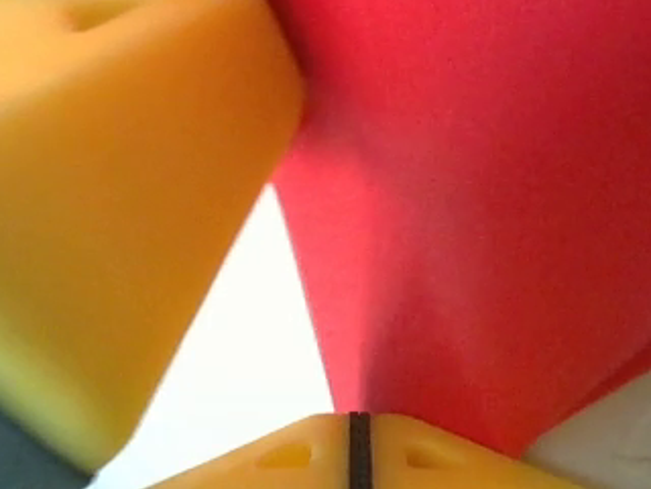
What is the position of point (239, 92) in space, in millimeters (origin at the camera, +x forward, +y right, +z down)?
(67, -7, -13)

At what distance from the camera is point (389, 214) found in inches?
2.80

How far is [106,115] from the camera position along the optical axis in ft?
0.184

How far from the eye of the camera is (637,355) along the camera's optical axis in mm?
61

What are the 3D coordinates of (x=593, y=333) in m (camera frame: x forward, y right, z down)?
(0.061, 0.020, 0.007)

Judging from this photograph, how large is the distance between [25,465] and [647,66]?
0.055 meters

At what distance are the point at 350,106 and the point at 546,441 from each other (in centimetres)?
3.7

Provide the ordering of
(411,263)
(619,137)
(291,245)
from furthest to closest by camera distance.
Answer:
(291,245)
(411,263)
(619,137)

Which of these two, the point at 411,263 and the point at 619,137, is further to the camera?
the point at 411,263

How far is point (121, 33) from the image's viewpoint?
0.190 ft

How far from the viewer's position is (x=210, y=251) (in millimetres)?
69

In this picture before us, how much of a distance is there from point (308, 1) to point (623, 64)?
0.027m

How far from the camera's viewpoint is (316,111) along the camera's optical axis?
73mm

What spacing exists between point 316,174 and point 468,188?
0.020m

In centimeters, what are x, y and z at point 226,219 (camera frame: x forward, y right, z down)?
(6.9, -0.8, -0.2)

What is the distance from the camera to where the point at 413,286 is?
0.074 meters

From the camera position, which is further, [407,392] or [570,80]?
[407,392]

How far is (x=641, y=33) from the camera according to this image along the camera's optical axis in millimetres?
46

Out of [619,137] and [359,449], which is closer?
[619,137]

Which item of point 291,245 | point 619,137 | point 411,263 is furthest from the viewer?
point 291,245

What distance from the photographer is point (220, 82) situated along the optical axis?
65 mm

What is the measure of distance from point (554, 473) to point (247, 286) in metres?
0.049

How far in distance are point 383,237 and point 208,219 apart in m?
0.016
